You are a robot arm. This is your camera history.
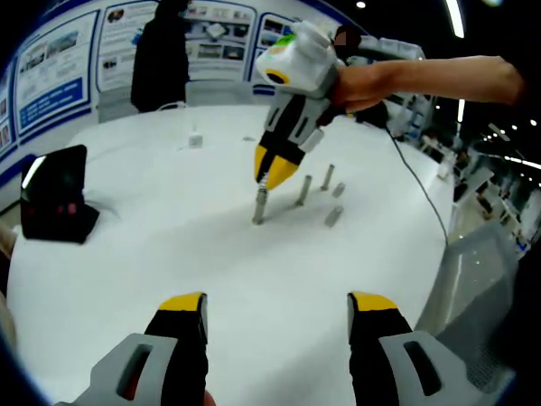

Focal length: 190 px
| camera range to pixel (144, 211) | 26.2 centimetres |
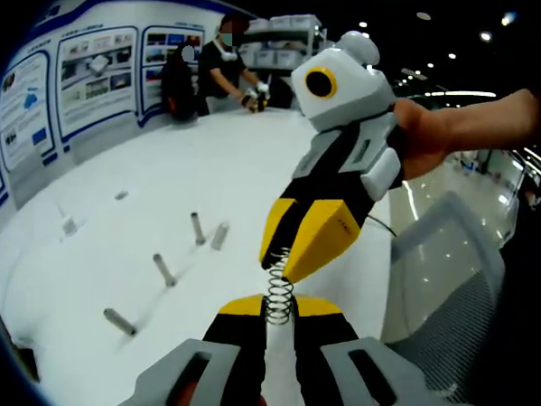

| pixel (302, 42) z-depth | 264.3 centimetres |
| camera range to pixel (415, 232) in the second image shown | 27.5 centimetres |
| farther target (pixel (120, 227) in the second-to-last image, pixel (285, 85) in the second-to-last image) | Pixel (120, 227) in the second-to-last image |
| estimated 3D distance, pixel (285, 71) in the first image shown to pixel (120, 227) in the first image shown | 30.2 centimetres |
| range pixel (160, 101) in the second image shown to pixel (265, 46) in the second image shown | 249.0 centimetres |
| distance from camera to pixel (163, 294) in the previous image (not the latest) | 17.2 centimetres |
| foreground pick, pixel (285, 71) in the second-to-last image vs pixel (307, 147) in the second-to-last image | Pixel (285, 71) in the second-to-last image |
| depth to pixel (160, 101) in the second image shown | 178.8 centimetres |
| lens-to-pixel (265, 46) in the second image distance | 287.9 centimetres |
